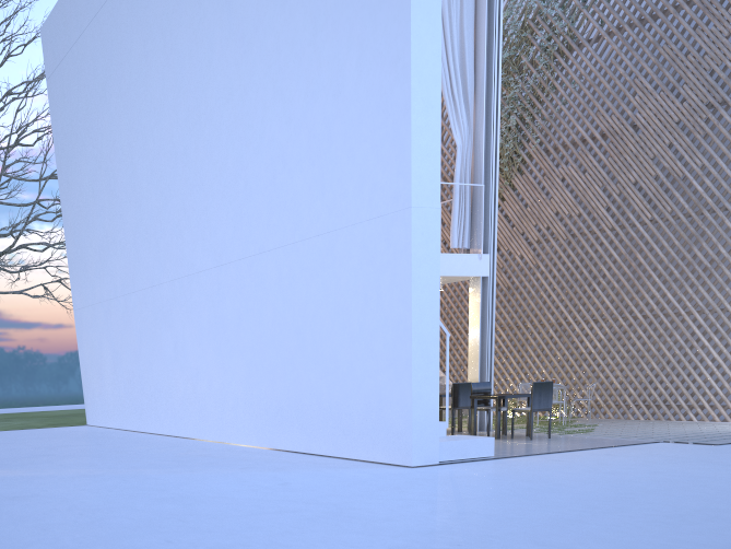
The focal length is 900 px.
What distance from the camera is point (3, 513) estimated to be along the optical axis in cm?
411

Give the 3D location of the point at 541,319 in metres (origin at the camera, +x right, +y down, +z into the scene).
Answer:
(1.80, 0.45, 10.05)

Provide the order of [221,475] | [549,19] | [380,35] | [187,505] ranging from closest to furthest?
[187,505] < [221,475] < [380,35] < [549,19]

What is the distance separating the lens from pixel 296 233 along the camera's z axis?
673 centimetres

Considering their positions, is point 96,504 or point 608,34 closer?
point 96,504

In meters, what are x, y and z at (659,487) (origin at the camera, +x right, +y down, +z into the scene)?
(1.37, 0.91, 4.25)

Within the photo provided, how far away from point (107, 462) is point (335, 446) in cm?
173

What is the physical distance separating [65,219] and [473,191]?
5.85 m

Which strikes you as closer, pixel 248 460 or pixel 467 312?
pixel 248 460

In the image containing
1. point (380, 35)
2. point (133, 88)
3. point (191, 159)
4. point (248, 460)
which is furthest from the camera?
point (133, 88)

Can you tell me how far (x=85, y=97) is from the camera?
35.7 ft

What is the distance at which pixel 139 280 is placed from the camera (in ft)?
31.8

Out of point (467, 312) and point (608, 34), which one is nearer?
point (608, 34)

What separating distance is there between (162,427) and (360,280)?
411cm

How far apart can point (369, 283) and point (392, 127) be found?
0.80 meters

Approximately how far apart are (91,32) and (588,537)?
28.8 ft

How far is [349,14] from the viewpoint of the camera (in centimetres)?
617

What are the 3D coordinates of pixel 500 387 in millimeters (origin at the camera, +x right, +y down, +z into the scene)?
(1487, 1139, 10340)

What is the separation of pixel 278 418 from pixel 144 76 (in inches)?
144

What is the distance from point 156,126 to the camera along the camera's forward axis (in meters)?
9.04

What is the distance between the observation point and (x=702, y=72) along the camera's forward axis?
348 inches

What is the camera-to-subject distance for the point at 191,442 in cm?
822

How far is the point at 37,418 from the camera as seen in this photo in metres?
14.8
